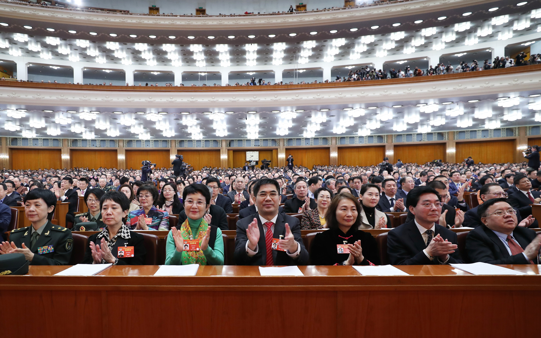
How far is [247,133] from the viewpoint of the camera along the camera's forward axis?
72.9 feet

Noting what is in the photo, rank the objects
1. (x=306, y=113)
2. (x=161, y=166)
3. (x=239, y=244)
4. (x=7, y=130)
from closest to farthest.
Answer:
1. (x=239, y=244)
2. (x=306, y=113)
3. (x=7, y=130)
4. (x=161, y=166)

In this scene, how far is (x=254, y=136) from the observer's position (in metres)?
22.2

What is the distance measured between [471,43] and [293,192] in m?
17.9

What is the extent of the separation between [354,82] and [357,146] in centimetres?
1206

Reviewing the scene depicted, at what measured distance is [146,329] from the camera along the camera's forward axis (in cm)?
134

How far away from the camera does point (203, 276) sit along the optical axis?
137cm

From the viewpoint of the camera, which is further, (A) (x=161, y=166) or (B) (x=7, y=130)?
(A) (x=161, y=166)

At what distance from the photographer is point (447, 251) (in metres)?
1.69

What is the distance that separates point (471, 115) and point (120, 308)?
65.2 ft

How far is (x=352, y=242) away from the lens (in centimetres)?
211

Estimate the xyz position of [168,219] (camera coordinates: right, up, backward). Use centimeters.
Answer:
(-140, -70, -367)

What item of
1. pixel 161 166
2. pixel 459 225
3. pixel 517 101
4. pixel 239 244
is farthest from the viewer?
pixel 161 166

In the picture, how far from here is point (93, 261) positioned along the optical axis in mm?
1962

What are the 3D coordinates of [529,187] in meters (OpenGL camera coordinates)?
(4.13, -0.29, -4.26)

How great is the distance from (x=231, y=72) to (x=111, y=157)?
14067 millimetres

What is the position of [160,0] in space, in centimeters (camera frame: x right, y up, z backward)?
(-812, 1242, -1973)

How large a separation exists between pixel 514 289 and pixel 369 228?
1900 mm

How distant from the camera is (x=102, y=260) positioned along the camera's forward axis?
201 centimetres

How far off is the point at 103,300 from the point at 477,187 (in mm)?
7768

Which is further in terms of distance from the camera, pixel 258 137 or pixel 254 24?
pixel 258 137

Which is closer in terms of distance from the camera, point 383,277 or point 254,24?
point 383,277

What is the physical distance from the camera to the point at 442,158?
2264 centimetres
